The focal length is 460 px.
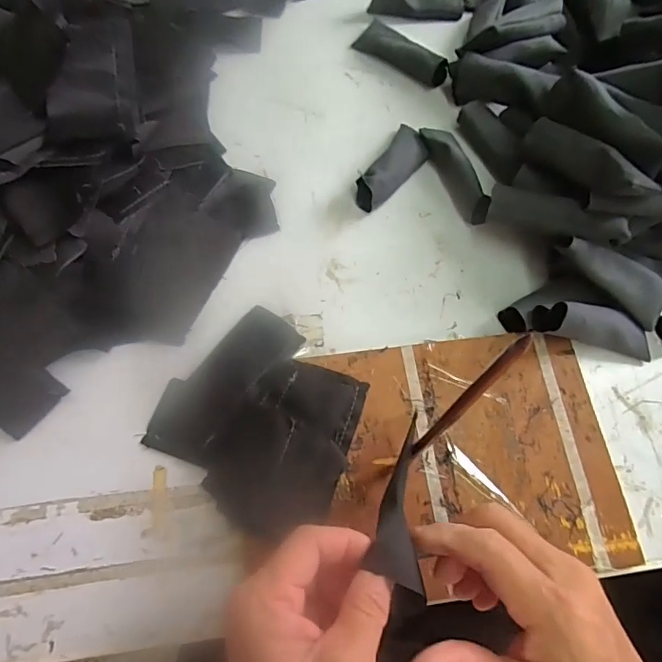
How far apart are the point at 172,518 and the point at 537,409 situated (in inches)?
11.16

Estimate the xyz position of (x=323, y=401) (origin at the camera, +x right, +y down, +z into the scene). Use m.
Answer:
(-0.005, 0.052, 0.342)

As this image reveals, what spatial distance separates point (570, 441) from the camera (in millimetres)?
349

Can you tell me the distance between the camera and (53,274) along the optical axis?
33.6 cm

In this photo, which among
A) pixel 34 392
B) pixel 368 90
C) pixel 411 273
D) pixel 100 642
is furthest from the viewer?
pixel 368 90

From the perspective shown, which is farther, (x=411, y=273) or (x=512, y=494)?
(x=411, y=273)

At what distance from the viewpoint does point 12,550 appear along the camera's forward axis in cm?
32.2

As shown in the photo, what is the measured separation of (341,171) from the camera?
45.3 cm

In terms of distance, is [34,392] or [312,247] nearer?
[34,392]

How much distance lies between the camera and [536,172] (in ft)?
1.242

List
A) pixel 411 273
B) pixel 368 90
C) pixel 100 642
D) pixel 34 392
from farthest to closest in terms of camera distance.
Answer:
pixel 368 90, pixel 411 273, pixel 34 392, pixel 100 642

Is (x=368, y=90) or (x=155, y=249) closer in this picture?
(x=155, y=249)

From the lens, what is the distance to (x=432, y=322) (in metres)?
0.396

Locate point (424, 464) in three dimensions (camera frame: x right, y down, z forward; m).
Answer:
(0.068, 0.097, 0.340)

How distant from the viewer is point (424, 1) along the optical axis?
0.520 meters

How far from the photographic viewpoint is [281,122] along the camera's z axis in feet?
1.568

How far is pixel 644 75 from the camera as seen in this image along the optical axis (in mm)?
358

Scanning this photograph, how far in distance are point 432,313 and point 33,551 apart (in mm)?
347

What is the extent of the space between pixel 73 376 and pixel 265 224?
0.202 m

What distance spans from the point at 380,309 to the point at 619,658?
0.893 feet

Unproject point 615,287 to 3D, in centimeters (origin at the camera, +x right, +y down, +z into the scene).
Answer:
(22.3, -3.4, 36.5)

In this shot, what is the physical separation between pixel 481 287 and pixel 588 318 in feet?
0.299

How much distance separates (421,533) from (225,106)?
0.445m
